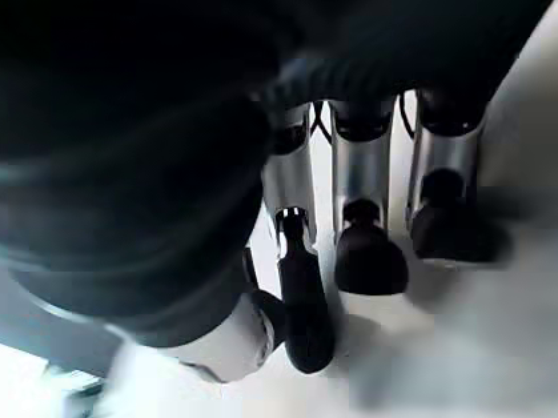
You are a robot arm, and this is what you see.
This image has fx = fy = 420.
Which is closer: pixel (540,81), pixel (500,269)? Pixel (500,269).
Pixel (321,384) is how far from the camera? 5.8 inches.
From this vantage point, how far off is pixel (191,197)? 2.9 inches.
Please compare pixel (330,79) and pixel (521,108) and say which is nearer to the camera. Pixel (330,79).
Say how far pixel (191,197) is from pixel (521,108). 5.5 inches.
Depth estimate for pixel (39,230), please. 2.7 inches.
